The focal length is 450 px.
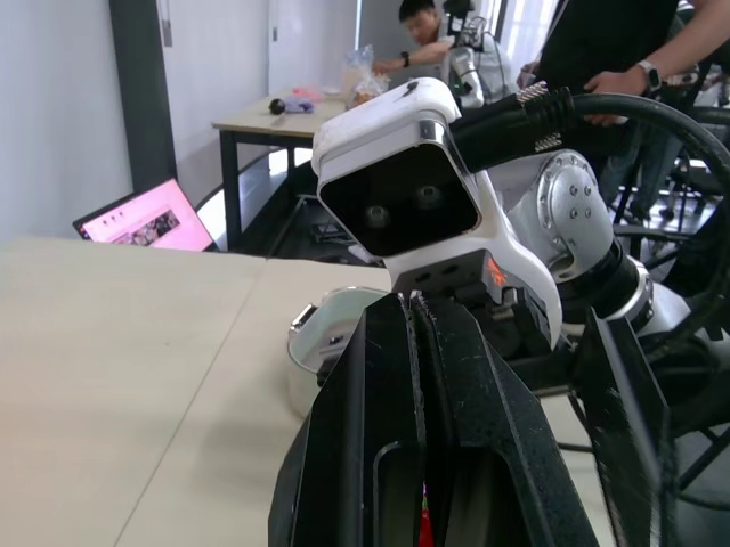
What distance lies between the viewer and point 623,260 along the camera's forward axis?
10.71 inches

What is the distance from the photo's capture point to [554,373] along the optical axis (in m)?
0.155

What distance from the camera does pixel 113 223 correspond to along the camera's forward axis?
0.891m

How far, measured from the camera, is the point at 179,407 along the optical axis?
41.5 centimetres

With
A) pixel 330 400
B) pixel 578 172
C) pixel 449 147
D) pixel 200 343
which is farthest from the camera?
pixel 200 343

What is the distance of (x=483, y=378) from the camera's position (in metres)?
0.066

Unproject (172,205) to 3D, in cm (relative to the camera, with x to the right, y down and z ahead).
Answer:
(-44.9, -15.2, 102.7)

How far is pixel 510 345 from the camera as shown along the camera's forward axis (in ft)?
0.511

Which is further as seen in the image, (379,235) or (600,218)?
(600,218)

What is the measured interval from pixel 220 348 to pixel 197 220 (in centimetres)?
67.3

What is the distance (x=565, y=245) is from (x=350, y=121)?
0.157 metres

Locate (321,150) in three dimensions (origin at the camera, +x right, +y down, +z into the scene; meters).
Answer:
(-0.014, -0.036, 0.133)

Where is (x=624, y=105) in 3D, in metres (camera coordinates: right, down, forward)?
(0.074, -0.048, 0.130)

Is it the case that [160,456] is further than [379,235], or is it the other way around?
[160,456]

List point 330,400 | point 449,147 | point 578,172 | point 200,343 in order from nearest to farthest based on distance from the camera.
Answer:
point 330,400 → point 449,147 → point 578,172 → point 200,343

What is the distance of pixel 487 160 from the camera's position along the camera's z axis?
0.436ft

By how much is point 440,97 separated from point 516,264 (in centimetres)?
6.4

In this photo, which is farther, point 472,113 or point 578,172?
point 578,172

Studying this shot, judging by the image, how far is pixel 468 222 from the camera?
0.144 metres

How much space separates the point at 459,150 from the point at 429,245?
36 millimetres

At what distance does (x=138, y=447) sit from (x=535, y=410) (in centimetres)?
39.8

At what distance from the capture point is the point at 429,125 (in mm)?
125

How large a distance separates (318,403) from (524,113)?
103mm
